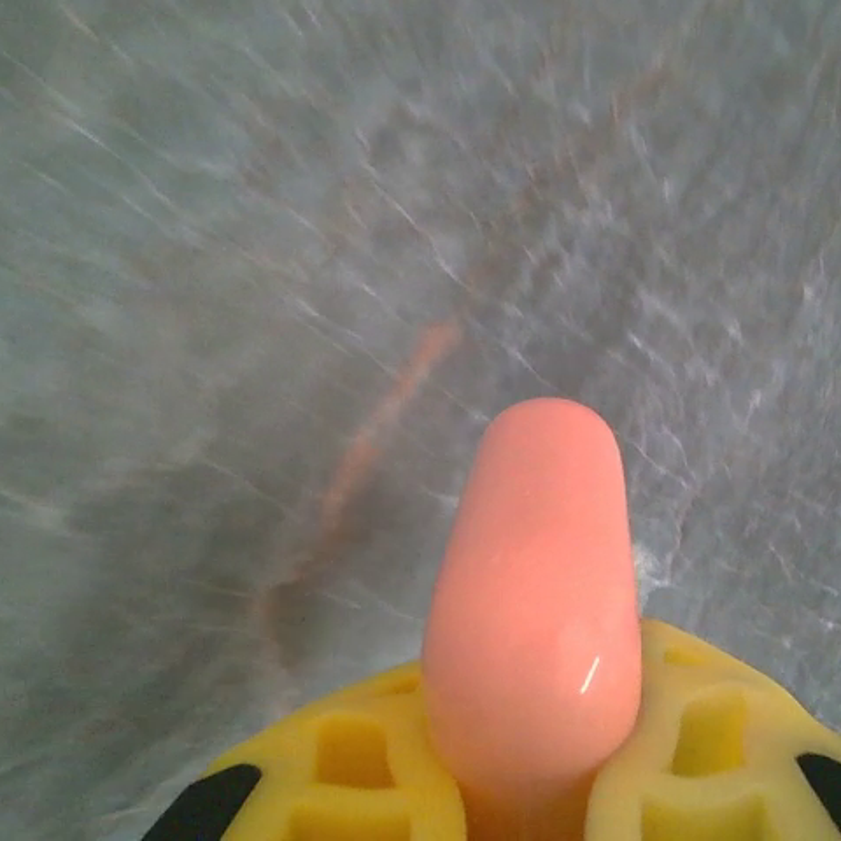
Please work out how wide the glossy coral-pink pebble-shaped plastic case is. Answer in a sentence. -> It's about 2.1cm across.
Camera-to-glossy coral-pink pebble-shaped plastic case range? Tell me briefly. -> 6.7cm, roughly.
